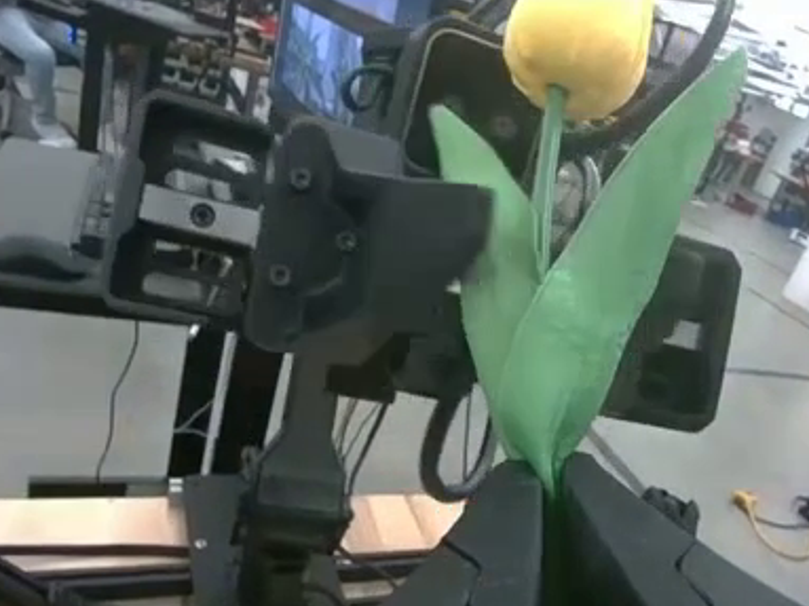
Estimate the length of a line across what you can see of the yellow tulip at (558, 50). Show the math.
True size ≈ 3.1 cm
Edges: (503, 50), (647, 50)
Size in pixels = 647 − 503 = 144 px
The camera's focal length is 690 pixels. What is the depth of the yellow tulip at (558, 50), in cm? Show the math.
Distance = focal length × true size / size in pixels = 690 × 3.1 / 144 = 14.9 cm
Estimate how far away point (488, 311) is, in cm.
12.1
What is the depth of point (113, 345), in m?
2.366
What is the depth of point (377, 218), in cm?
15.8
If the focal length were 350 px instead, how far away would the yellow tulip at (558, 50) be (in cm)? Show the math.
Distance = focal length × true size / size in pixels = 350 × 3.1 / 144 = 7.5 cm
